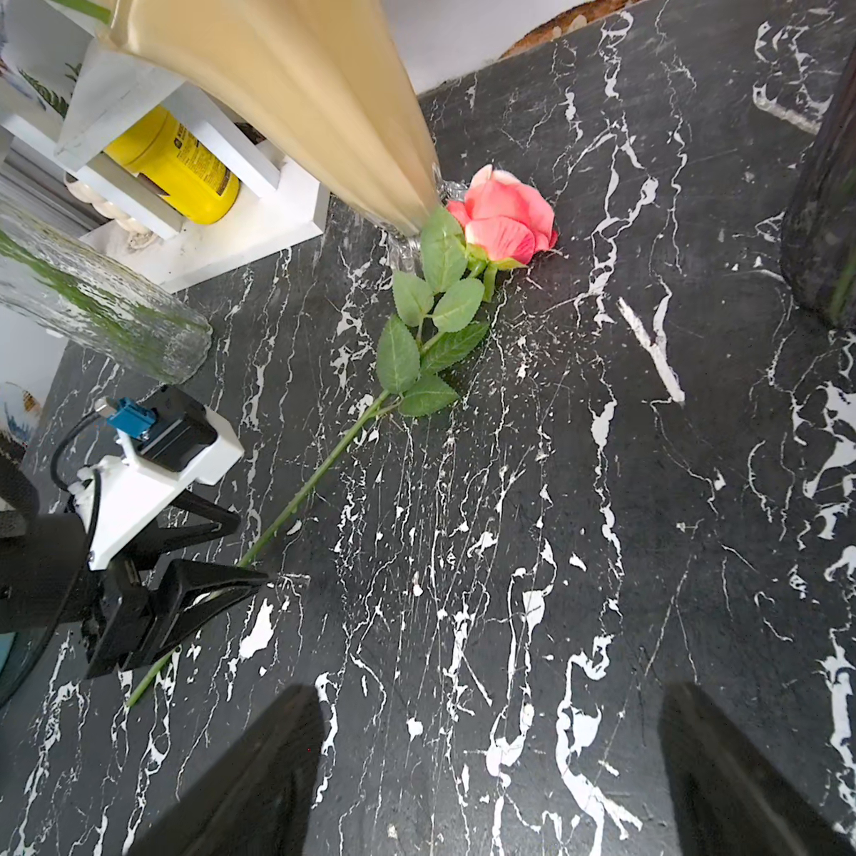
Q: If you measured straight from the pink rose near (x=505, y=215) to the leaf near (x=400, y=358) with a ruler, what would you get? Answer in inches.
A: roughly 4.7 in
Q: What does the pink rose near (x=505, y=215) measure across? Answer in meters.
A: roughly 0.062 m
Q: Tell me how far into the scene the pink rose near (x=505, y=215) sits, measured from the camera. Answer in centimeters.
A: roughly 32.5 cm
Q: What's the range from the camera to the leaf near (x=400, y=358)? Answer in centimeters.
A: roughly 35.6 cm
